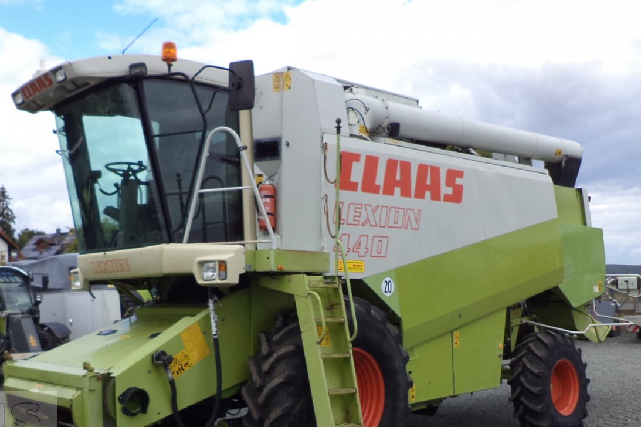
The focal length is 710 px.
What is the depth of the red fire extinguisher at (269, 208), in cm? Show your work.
Edge pixels: (265, 182), (265, 231)
Real size ≈ 37.3 cm
Apparent size = 231 - 182 = 49 px
Distance = focal length × real size / apparent size = 710 × 37.3 / 49 = 540.5 cm
